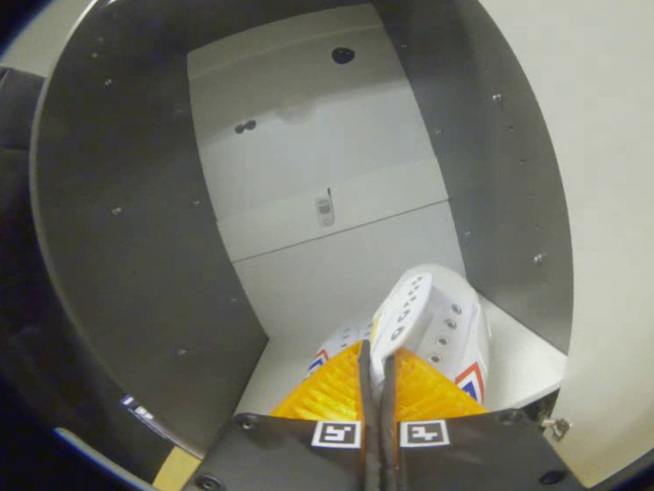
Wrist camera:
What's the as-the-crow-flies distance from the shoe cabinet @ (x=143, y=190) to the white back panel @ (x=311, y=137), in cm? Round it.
About 24 centimeters, straight-line.
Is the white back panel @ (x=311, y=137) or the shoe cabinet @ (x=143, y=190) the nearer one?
It looks like the shoe cabinet is nearer.
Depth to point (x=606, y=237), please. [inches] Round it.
Close to 4 inches.
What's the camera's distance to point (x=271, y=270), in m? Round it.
I'd estimate 0.43 meters.
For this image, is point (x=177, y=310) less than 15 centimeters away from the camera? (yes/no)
no
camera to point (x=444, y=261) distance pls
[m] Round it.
Estimated at 0.41 meters.
